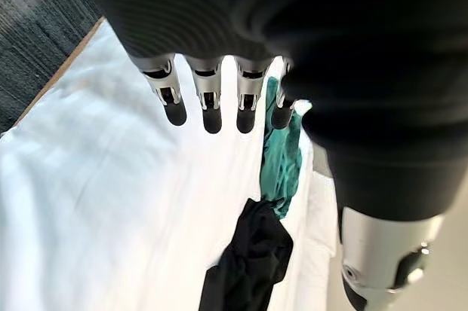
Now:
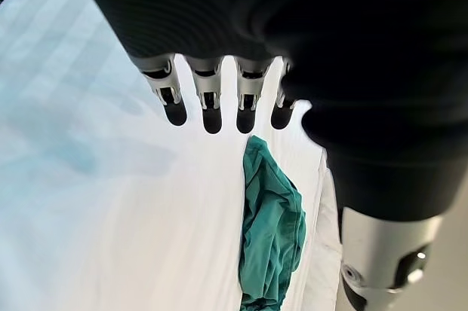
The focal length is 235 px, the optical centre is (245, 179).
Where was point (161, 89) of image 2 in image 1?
on the gripper
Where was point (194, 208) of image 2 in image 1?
[240, 138]
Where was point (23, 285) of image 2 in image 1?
[179, 129]
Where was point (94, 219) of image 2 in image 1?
hidden
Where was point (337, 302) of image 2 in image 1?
[326, 291]
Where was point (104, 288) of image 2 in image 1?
[207, 152]
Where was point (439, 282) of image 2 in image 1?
hidden
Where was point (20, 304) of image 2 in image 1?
[178, 137]
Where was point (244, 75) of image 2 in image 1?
on the gripper
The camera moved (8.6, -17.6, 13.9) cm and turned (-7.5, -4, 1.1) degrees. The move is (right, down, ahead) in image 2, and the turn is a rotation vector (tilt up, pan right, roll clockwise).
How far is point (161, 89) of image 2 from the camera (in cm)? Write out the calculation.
Same point in image 1: it moves with the camera, so can't triangulate
Estimated depth ≈ 13.4 cm
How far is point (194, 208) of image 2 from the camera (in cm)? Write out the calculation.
Same point in image 1: (240, 138)
Lens distortion: small
Without the rotation = (240, 138) rotated by (7.5, 4, -1.1) degrees = (255, 105)
Disparity in y = 105 − 208 = -103 px
Pixels from centre = 105 − 179 = -74 px
Depth = (focal length × move down − pixels from centre × move ahead) ÷ disparity = (235 × (-17.6) − (-74) × 13.9) ÷ (-103) = (-4136 − (-1028.6)) ÷ (-103) = -3107.4 ÷ (-103) = 30.2 cm
